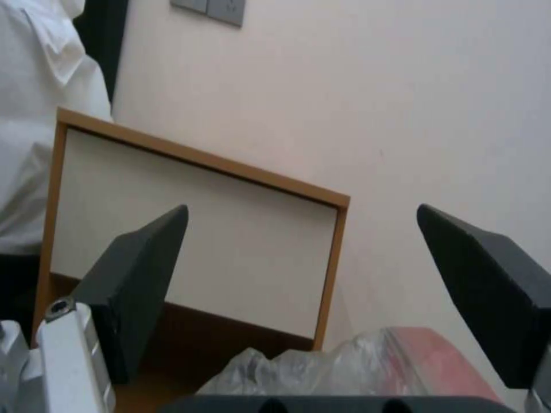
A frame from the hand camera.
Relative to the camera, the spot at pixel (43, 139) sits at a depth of 17.3 in.
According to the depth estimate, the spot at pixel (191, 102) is 27.5 in from the camera.
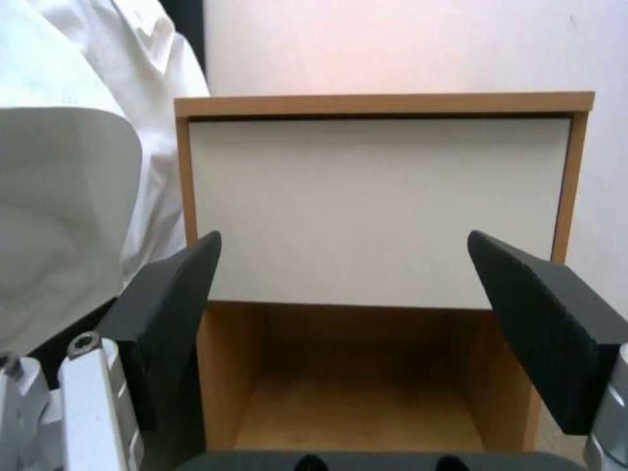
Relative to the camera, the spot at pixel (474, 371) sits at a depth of 19.6 in.
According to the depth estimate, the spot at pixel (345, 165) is 12.3 in from the camera.
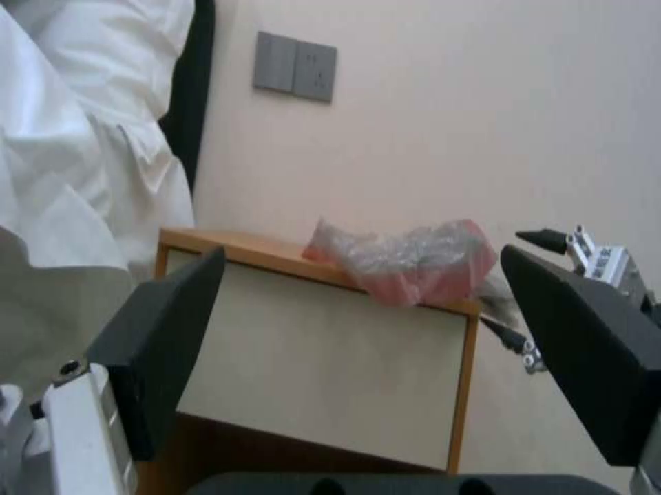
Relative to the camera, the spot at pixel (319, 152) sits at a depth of 29.3 in.
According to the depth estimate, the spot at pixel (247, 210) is 29.5 in from the camera.
